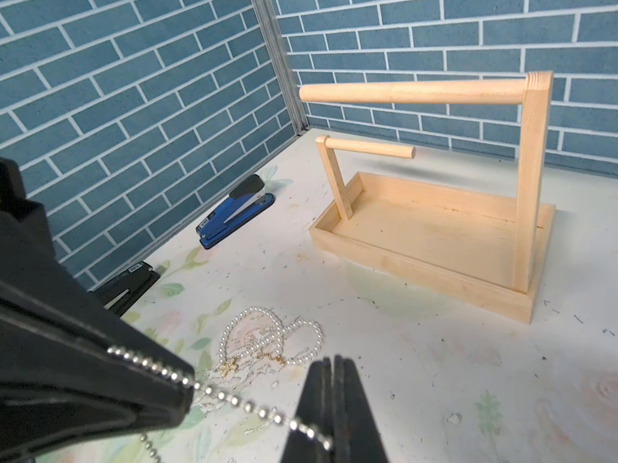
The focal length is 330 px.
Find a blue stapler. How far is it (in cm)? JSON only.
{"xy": [246, 201], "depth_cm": 63.7}
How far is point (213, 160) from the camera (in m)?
0.803
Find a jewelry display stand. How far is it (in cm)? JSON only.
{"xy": [464, 242], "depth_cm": 47.0}
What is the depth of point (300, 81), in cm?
89.1
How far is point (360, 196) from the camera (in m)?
0.607
